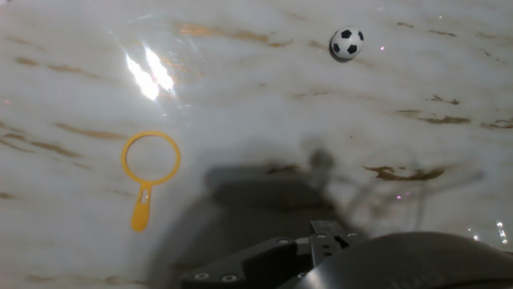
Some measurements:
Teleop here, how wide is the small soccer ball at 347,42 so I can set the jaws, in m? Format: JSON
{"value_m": 0.035}
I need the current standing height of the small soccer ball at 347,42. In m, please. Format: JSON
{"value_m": 0.032}
